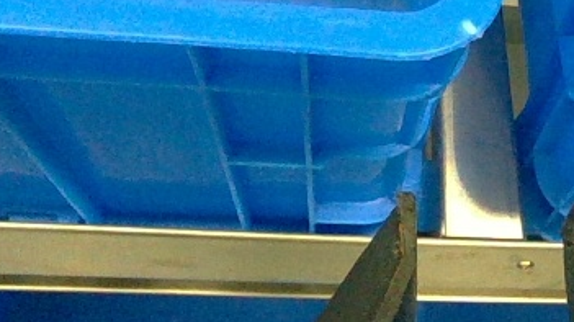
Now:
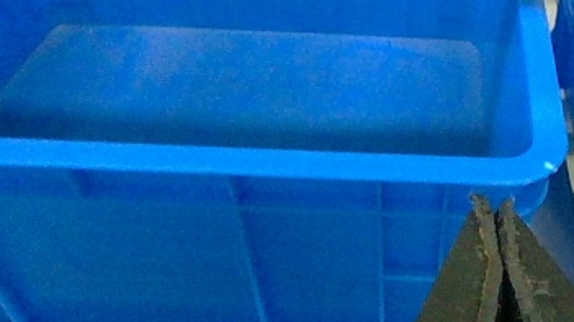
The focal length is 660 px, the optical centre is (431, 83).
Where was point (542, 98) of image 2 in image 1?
out of view
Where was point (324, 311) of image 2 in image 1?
[156, 196]
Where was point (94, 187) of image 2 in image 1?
out of view
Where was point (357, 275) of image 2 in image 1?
[191, 159]
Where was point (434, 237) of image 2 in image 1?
[295, 118]
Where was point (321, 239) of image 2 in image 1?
[123, 116]
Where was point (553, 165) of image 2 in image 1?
[476, 29]
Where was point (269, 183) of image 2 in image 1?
[6, 39]
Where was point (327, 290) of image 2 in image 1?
[153, 174]
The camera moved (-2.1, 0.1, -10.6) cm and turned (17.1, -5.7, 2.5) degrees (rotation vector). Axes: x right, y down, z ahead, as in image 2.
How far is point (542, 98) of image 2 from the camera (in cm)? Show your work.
Match in image 1: out of view, so can't triangulate
Estimated depth: about 30.5 cm
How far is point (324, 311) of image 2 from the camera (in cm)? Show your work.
Match in image 1: (156, 196)
Lens distortion: small
Without the rotation = (156, 196) rotated by (-17.1, 5.7, -2.5) degrees = (216, 420)
Shift in y = 420 - 311 = 109 px
Pixels from centre = 420 - 83 = 337 px
Depth = (focal length * move down - pixels from centre * move ahead) / shift = (660 * 0.1 - 337 * (-10.6)) / 109 = (66 - (-3572.2)) / 109 = 3638.2 / 109 = 33.4 cm
